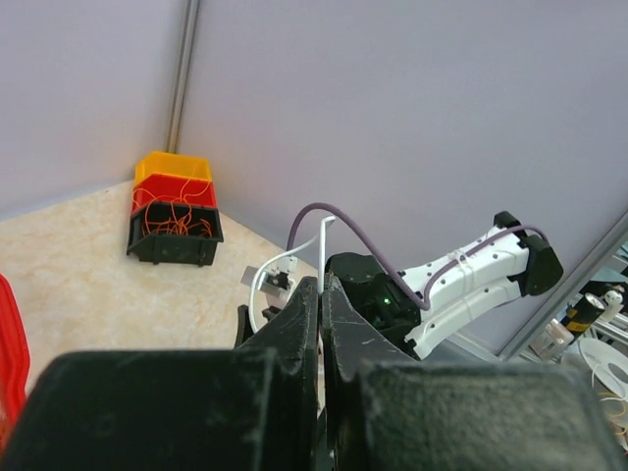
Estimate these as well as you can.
What's the distance from my viewpoint to the surface at <41, 406>? Round it.
=> 0.03 m
depth of the surface at <423, 115>
Round it.
=> 0.77 m
Guess how far the surface at <443, 165> is from the lens. Round it.
=> 0.79 m
For this image, determine the depth of the surface at <141, 171>. Round it.
=> 0.96 m
Given 1 m, is the surface at <497, 189> nearer the camera than that? (Y/N)
=> Y
Say the depth of the surface at <161, 26>. Round it.
=> 0.85 m
What's the camera's distance to the surface at <528, 185>? Round it.
=> 0.74 m
